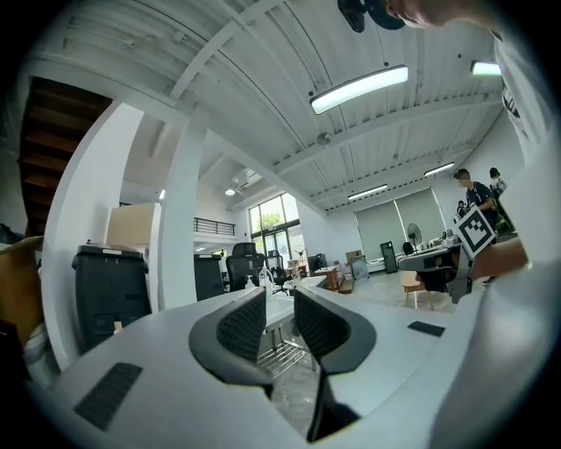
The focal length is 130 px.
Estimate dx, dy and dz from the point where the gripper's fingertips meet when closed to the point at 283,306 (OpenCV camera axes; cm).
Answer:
(1.2, 74.4, 104.0)

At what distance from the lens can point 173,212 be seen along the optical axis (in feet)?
2.492

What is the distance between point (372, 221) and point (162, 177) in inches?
385.78

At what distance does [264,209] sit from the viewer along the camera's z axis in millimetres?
7940

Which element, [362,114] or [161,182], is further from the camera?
[161,182]

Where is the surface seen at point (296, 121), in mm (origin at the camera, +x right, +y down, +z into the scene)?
(216, -1454, 1611)

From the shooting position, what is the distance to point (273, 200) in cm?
772.9

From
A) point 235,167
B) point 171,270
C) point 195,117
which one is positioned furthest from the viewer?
point 235,167

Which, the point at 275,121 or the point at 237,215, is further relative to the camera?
the point at 237,215

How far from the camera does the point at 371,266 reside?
4.450m

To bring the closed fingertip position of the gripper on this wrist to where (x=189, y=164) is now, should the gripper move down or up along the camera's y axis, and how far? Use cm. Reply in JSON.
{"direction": "up", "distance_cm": 55.1}

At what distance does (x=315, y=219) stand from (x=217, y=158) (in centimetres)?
551.9

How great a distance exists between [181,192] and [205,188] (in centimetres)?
726.7

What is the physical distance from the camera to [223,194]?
25.916 feet

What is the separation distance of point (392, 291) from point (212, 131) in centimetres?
446.5

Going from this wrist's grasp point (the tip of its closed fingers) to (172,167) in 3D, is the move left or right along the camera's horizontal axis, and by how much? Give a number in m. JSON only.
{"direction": "left", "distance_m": 0.884}

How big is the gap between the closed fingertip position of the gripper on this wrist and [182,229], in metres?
0.976

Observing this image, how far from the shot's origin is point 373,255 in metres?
4.610

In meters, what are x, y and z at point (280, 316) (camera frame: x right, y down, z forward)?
(-0.011, 0.714, 0.899)

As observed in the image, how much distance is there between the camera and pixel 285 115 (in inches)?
58.82

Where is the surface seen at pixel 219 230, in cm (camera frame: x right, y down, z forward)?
(-361.9, 39.9, 734.0)

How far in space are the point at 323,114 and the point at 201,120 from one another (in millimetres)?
1568

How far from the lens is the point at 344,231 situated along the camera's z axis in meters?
5.279

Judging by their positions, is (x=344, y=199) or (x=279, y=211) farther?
(x=279, y=211)

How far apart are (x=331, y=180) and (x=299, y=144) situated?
1646 mm

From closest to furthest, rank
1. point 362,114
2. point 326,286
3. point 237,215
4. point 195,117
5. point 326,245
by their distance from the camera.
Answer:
point 195,117
point 362,114
point 326,286
point 326,245
point 237,215

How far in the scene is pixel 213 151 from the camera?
5.271 m
